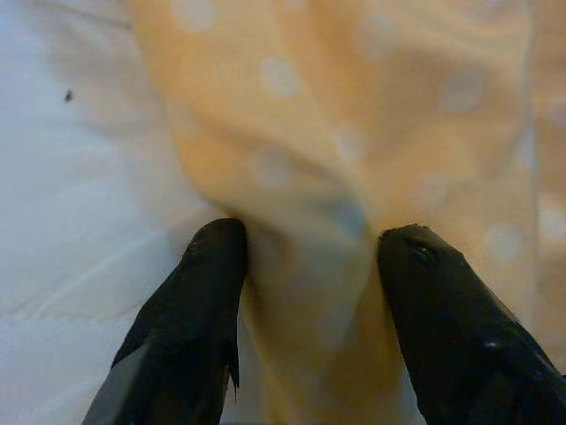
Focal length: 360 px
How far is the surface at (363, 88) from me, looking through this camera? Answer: It's about 0.090 meters away.
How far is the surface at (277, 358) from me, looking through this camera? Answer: It's about 0.094 meters away.
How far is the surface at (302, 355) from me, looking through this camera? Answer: It's about 0.092 meters away.
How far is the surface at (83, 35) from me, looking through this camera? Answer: It's about 0.097 meters away.
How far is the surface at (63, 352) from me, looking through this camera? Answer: It's about 0.085 meters away.
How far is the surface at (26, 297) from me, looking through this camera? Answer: It's about 0.085 meters away.
